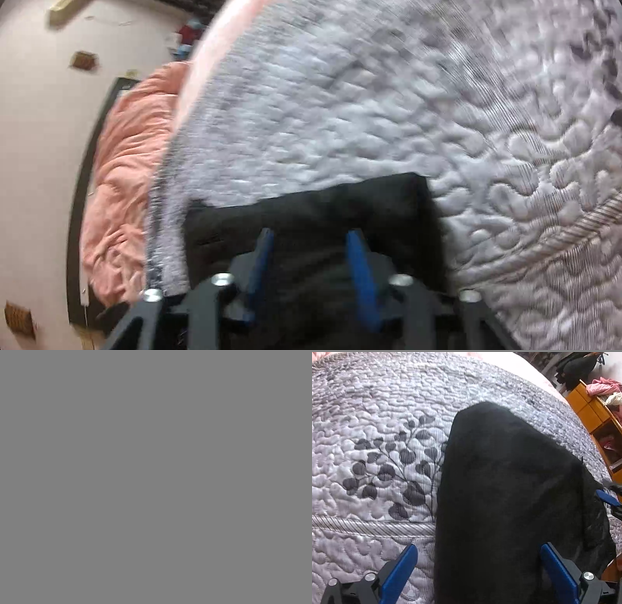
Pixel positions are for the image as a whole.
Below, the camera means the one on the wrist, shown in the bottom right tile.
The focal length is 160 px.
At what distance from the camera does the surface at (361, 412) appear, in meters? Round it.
about 0.20 meters
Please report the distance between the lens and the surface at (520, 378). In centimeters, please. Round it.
about 54 centimeters
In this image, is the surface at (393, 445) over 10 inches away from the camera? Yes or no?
no
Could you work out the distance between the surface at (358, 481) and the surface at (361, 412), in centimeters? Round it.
about 13 centimeters
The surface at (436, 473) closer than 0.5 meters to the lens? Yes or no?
yes
